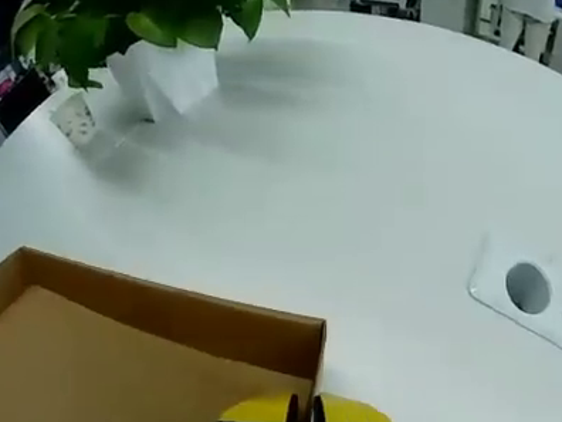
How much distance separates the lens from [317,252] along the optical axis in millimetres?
210

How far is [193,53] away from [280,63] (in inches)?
6.13

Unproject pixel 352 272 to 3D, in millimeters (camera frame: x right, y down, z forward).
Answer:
(48, 41, 195)

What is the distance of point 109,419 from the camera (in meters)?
0.12

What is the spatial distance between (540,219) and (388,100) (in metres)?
0.22

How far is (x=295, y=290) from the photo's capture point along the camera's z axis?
0.637 feet

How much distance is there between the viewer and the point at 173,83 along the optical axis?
0.36 meters

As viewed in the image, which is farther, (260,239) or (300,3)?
(300,3)

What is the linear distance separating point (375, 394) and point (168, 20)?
357mm

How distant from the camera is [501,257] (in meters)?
0.18

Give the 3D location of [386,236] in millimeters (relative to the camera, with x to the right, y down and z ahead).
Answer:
(76, 17, 208)

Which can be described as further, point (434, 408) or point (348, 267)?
point (348, 267)

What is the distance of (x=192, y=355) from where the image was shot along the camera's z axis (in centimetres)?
15.1

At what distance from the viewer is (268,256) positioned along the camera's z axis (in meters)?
0.22

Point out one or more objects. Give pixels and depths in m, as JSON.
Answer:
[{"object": "lid", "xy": [105, 380], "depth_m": 0.143}]

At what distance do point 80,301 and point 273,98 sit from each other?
31.2cm

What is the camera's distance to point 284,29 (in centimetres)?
60.6

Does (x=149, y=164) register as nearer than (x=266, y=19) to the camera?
Yes
